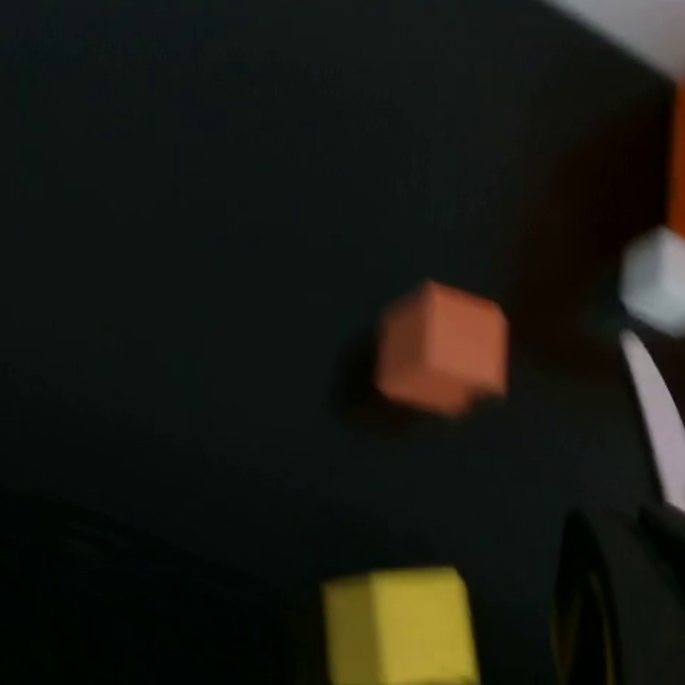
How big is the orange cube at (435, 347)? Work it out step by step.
True span: about 5.5 cm
Endpoints: (379, 341), (507, 355)
Apparent span = sqrt((507 - 379)^2 + (355 - 341)^2) = 129 px
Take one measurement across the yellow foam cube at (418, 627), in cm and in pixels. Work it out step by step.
True span: about 5.3 cm
Endpoints: (325, 634), (471, 624)
Apparent span = sqrt((471 - 325)^2 + (634 - 624)^2) = 146 px
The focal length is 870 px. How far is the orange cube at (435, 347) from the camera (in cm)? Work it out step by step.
Depth = focal length * true span / apparent span = 870 * 5.5 / 129 = 37.1 cm
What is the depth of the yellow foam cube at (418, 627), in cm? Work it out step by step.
Depth = focal length * true span / apparent span = 870 * 5.3 / 146 = 31.6 cm
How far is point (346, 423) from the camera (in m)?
0.37
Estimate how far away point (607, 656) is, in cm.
7.6
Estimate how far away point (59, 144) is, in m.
0.36
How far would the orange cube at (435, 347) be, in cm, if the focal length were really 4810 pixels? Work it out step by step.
Depth = focal length * true span / apparent span = 4810 * 5.5 / 129 = 205.1 cm
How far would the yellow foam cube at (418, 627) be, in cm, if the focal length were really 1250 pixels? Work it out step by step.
Depth = focal length * true span / apparent span = 1250 * 5.3 / 146 = 45.4 cm
